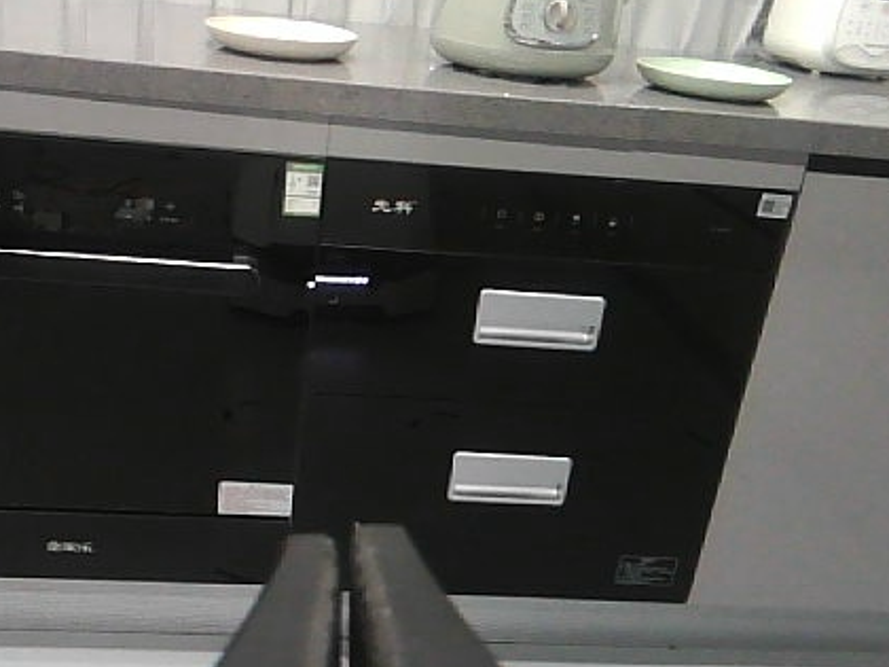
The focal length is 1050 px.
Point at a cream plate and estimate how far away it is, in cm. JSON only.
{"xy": [303, 41], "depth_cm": 126.0}
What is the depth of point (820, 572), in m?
1.54
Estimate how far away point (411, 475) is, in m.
1.42
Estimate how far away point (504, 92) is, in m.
1.23
